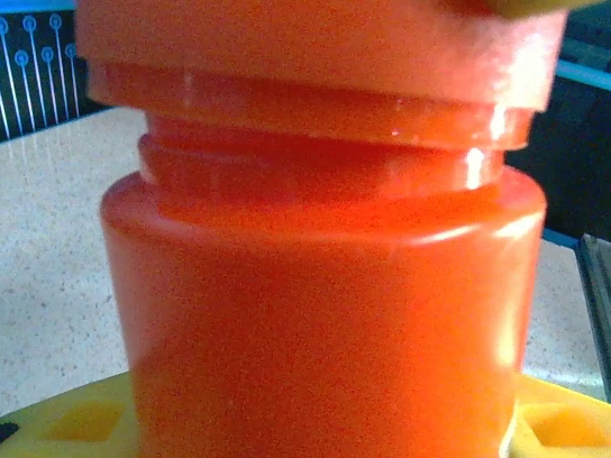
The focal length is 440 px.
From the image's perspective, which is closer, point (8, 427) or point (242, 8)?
point (242, 8)

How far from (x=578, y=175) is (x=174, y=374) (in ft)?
2.21

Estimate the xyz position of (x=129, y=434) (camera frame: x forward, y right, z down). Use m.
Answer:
(0.062, -0.025, 0.029)

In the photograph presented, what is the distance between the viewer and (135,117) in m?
0.67

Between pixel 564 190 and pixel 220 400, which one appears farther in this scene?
pixel 564 190

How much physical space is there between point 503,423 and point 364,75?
47mm

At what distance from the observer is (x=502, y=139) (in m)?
0.05

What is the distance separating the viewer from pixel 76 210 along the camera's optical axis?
0.46 meters

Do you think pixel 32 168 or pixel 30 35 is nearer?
pixel 32 168

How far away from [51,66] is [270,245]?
0.68 metres

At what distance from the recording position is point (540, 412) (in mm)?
66

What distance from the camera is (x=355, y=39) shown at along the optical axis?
3.8 cm

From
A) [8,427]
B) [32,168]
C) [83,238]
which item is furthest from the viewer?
[32,168]

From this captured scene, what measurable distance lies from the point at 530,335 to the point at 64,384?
404 millimetres

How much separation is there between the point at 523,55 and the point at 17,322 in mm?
386

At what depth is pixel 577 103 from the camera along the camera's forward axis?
55.0 cm

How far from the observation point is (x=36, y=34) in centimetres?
55.4

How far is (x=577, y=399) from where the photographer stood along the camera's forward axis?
2.68 inches

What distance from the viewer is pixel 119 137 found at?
61.0 centimetres

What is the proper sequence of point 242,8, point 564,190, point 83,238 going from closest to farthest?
point 242,8, point 83,238, point 564,190

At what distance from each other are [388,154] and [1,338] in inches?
14.46

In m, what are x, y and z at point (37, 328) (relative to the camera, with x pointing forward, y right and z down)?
(0.332, -0.201, 0.074)

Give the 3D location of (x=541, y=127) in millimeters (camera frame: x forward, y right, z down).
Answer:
(580, 322, -138)
